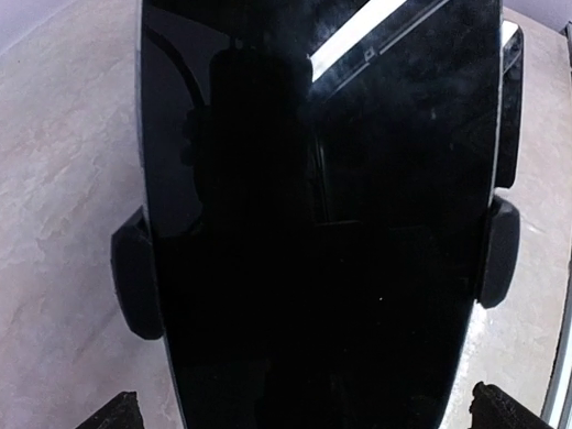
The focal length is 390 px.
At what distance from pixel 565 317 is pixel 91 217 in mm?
373

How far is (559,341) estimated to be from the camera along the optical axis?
0.226 m

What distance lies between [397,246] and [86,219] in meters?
0.267

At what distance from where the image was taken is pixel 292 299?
77mm

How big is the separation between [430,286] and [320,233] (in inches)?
1.06

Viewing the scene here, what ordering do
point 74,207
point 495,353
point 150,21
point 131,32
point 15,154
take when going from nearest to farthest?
1. point 150,21
2. point 495,353
3. point 74,207
4. point 15,154
5. point 131,32

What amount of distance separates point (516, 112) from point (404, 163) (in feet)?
0.880

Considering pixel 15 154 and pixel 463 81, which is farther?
pixel 15 154

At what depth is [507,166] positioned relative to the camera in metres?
0.275

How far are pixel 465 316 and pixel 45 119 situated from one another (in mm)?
400

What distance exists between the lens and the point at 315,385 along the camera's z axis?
0.273ft

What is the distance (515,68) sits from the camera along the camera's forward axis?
0.263 metres

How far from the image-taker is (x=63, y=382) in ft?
0.688

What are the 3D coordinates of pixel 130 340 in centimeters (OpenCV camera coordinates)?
(-10.1, 8.0, 22.8)

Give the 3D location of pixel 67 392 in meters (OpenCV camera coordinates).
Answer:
(-0.143, 0.113, 0.206)

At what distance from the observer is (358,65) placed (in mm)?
66

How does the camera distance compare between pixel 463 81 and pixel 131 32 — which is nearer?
pixel 463 81

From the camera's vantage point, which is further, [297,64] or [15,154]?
[15,154]

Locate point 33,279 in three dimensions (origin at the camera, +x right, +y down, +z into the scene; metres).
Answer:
(-0.190, 0.048, 0.246)

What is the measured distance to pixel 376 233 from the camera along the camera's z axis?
0.074 meters

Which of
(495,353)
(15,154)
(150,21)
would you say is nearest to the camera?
(150,21)

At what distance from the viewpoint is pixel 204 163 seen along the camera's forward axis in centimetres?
6.9

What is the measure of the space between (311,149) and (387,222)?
2.0 cm
